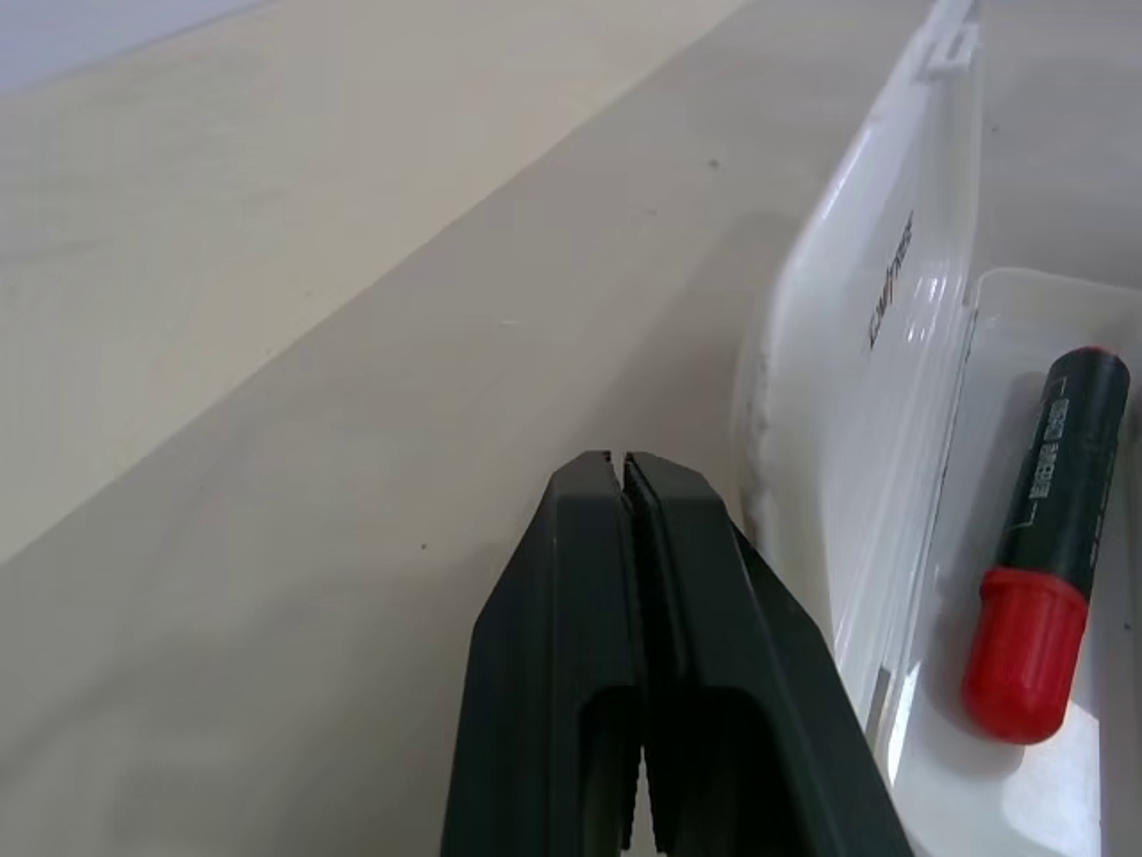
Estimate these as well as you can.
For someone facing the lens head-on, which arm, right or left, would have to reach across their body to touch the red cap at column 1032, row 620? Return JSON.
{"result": "right"}

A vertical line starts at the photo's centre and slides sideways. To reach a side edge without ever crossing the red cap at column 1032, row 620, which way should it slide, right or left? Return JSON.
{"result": "left"}

